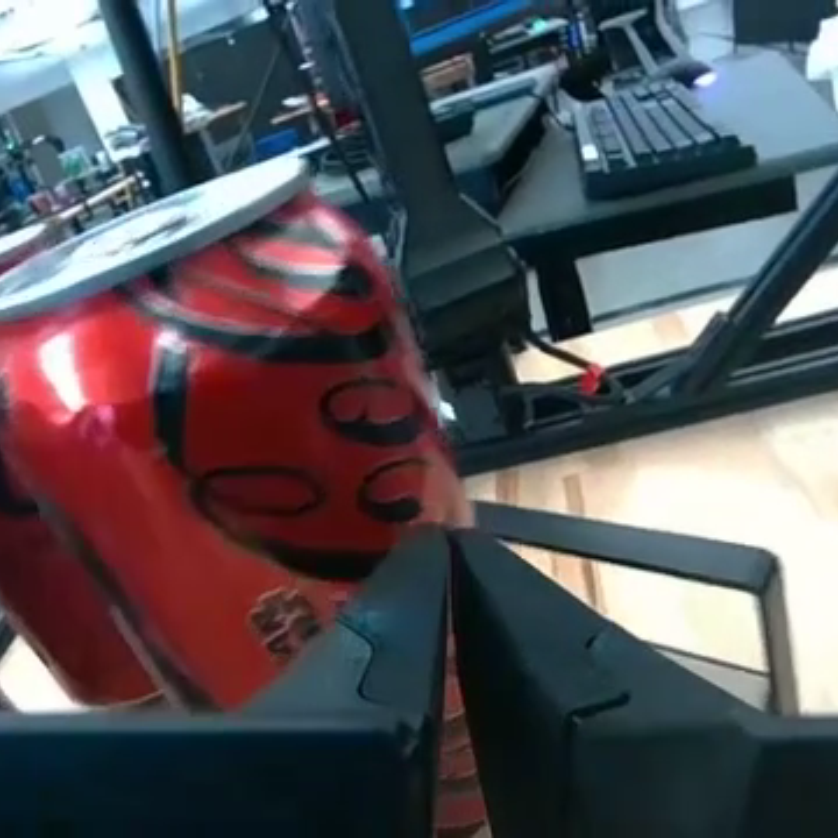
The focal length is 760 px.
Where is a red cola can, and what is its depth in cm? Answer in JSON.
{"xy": [219, 427], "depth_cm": 9.8}
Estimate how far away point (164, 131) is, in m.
0.934
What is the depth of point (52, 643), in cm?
19.5
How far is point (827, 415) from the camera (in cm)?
44.8
